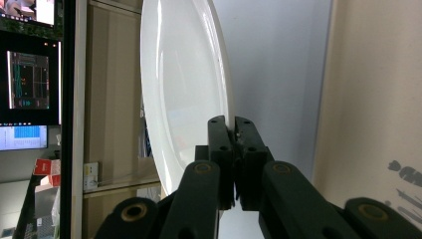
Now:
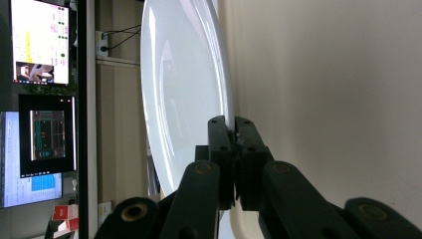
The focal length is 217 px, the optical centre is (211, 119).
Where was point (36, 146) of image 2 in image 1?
[15, 94]
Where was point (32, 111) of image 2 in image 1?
[10, 51]
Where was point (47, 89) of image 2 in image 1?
[31, 29]
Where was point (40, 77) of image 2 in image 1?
[19, 11]
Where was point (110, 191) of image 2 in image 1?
[98, 152]
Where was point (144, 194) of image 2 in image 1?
[134, 158]
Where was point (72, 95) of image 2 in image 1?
[59, 40]
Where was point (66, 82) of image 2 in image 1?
[51, 22]
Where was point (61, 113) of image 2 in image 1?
[45, 58]
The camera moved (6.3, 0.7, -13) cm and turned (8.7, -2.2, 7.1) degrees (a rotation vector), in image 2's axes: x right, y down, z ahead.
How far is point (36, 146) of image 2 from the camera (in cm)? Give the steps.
Match in image 1: (15, 94)
Lens distortion: small
Corrected for the turn = (15, 94) rotated by (-8.7, 2.2, -7.1) degrees = (30, 150)
Shift in x = 30 − 36 = -6 px, too small to triangulate
Estimated depth ≈ 155.4 cm
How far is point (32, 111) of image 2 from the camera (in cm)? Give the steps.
Match in image 1: (10, 51)
Lens distortion: small
Corrected for the turn = (10, 51) rotated by (-8.7, 2.2, -7.1) degrees = (25, 110)
Shift in x = 25 − 32 = -7 px, too small to triangulate
Estimated depth ≈ 155.3 cm
